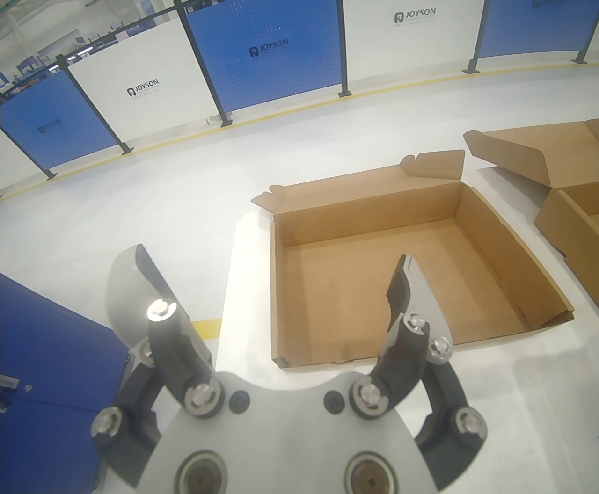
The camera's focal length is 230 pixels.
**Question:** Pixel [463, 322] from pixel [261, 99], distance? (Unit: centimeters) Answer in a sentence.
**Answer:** Measured point to point, pixel [463, 322] and pixel [261, 99] are 317.7 cm apart.

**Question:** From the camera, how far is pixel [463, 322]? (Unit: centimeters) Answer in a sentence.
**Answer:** Pixel [463, 322] appears at a camera distance of 27.4 cm.

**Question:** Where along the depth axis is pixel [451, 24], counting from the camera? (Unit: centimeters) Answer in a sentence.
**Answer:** Relative to the camera, pixel [451, 24] sits at a depth of 208.4 cm.

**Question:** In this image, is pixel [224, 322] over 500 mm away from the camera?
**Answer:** no

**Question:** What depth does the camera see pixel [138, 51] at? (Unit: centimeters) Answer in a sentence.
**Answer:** The distance from the camera to pixel [138, 51] is 221.0 cm.

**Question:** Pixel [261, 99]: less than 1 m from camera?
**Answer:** no

